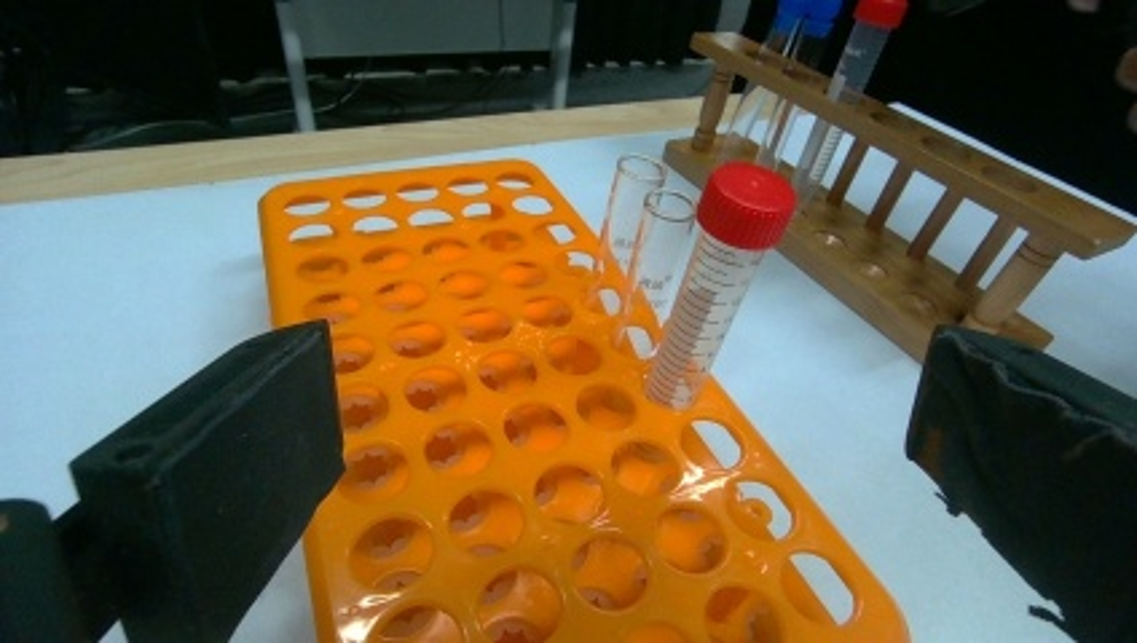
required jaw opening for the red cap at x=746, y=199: 20 millimetres
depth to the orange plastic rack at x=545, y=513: 145 millimetres
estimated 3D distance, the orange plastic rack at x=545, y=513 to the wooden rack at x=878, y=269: 254 millimetres
